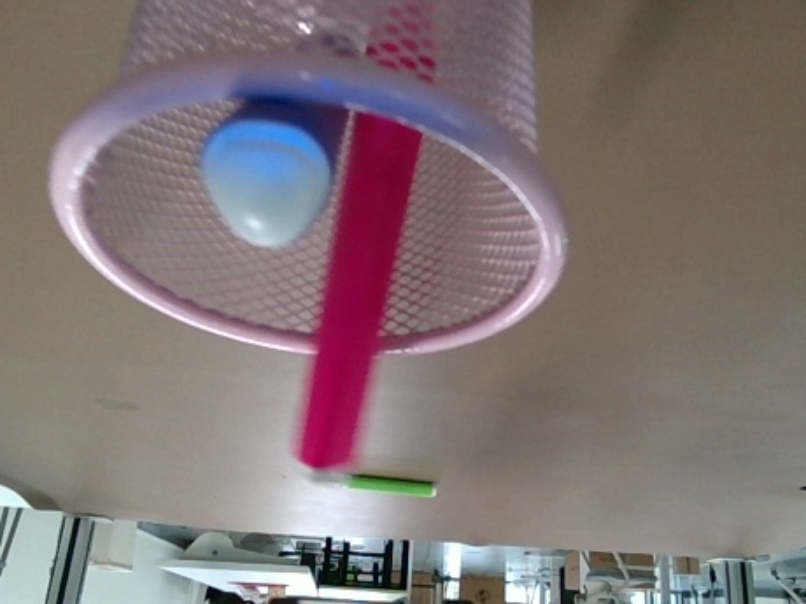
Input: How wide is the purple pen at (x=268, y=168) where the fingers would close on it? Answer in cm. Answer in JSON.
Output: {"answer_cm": 2.1}
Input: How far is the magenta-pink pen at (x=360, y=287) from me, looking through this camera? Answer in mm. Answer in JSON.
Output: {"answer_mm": 139}
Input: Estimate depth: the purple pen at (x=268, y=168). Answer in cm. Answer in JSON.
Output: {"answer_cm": 10.4}
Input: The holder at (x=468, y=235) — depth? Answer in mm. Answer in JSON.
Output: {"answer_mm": 141}
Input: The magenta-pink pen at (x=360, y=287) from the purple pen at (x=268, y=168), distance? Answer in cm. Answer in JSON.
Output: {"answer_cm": 3.9}
